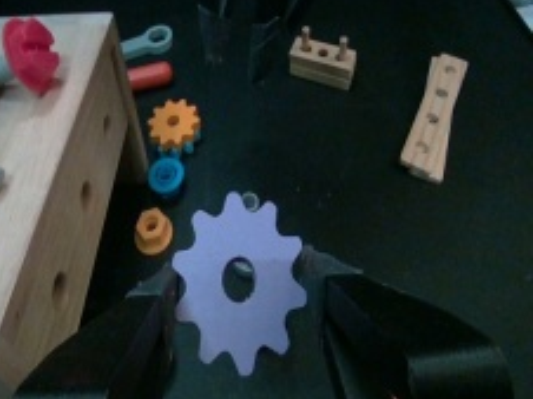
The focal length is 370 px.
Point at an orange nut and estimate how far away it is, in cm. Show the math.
Location: (152, 230)
Edge pixels: (135, 231), (170, 231)
Span in pixels = 170 − 135 = 35 px
Actual span ≈ 3.0 cm
Distance from the camera = focal length × actual span / span in pixels = 370 × 3.0 / 35 = 31.7 cm
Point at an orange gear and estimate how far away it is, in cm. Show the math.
Location: (175, 126)
Edge pixels: (149, 125), (199, 125)
Span in pixels = 199 − 149 = 50 px
Actual span ≈ 5.1 cm
Distance from the camera = focal length × actual span / span in pixels = 370 × 5.1 / 50 = 37.7 cm
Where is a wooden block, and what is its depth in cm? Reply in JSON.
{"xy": [10, 284], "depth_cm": 16.3}
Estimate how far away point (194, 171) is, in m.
0.371
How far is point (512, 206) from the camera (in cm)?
32.9
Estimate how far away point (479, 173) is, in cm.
34.9
